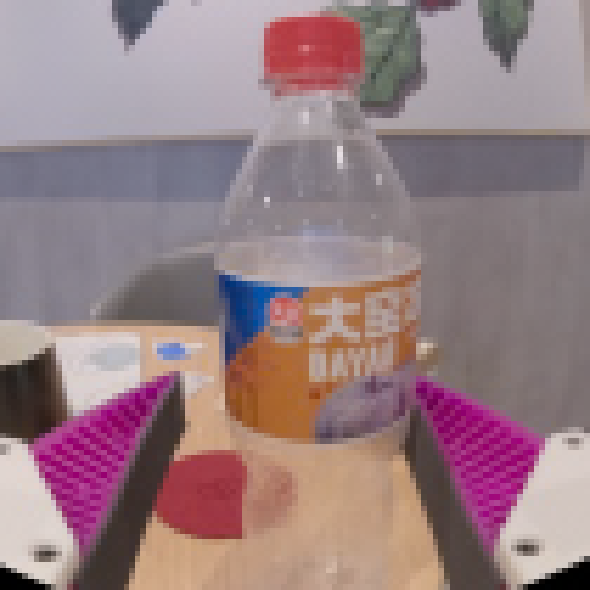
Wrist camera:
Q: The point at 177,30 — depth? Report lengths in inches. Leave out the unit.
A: 45.1
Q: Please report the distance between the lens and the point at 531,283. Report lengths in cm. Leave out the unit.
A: 132.1
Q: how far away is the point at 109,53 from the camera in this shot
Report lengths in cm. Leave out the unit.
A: 117.9
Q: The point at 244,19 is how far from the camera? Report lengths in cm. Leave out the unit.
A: 112.4
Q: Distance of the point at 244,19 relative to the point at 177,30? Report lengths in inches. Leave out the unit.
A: 7.4
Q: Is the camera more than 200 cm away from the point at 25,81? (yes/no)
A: no
